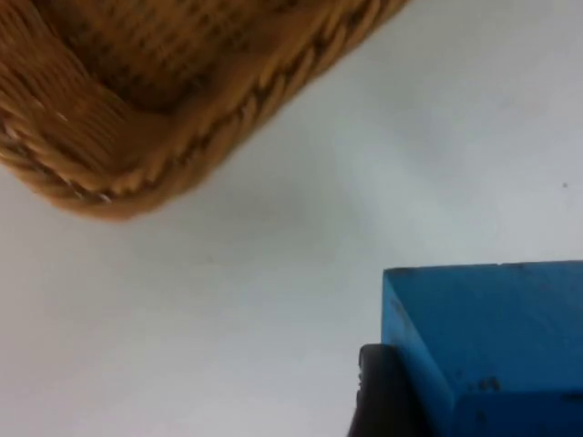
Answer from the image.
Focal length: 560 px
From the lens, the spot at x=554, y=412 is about 0.08 m away.
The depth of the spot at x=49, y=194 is 0.18 m.
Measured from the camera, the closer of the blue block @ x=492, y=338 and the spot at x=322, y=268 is the blue block @ x=492, y=338.
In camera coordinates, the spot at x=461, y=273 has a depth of 0.12 m.
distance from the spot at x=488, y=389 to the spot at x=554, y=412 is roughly 0.01 m
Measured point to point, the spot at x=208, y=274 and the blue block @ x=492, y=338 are 0.17 m apart.
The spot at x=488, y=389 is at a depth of 0.08 m.
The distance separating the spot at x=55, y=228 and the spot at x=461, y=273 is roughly 0.19 m.
